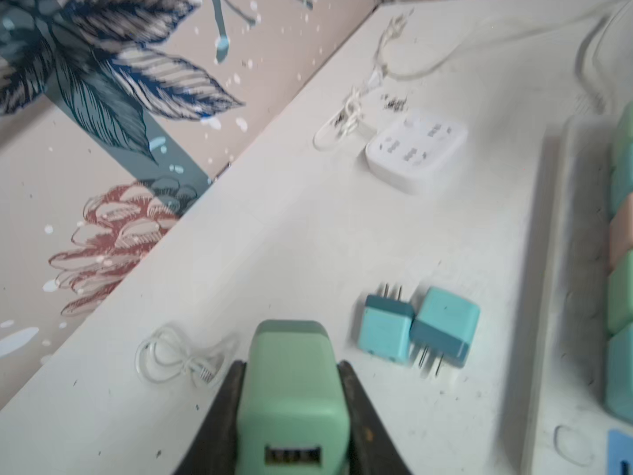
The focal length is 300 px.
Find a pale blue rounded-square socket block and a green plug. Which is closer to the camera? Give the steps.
Pale blue rounded-square socket block: at (446, 319), depth ≈ 23.9 cm
Green plug: at (293, 420), depth ≈ 6.5 cm
Depths: 6.5 < 23.9
Answer: green plug
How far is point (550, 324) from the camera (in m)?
0.21
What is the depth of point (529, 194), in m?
0.29
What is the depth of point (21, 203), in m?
0.40
